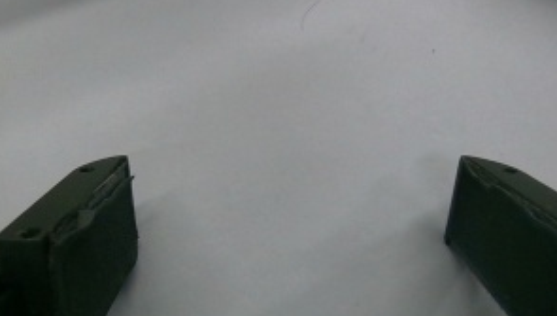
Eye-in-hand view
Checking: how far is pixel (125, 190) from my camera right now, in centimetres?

Roughly 8.5 cm

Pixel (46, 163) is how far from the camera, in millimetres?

Roughly 113 mm

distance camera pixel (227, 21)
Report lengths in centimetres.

Roughly 14.1 cm

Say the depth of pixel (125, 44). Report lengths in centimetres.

Roughly 13.5 cm

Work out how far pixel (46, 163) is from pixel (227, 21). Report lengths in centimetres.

Roughly 7.3 cm

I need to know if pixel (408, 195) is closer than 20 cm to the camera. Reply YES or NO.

YES

